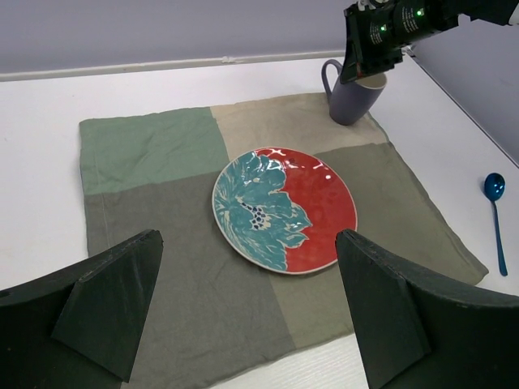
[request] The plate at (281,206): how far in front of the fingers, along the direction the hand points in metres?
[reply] 0.210 metres
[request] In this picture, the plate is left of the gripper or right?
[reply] Right
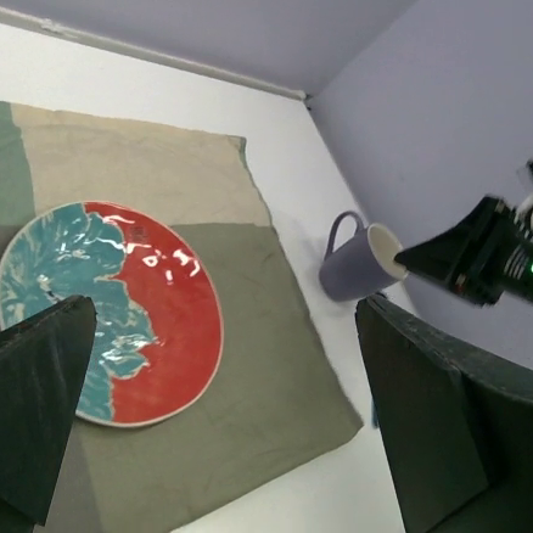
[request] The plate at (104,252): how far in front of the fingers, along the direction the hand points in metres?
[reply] 0.202 metres
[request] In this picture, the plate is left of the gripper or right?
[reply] Left
